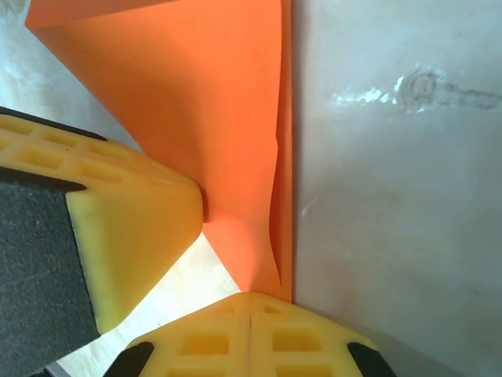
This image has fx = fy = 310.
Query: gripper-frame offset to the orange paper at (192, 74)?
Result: It needs 1.6 centimetres left, 6.5 centimetres up and 1.7 centimetres forward.
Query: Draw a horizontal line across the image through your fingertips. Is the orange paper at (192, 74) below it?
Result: No.
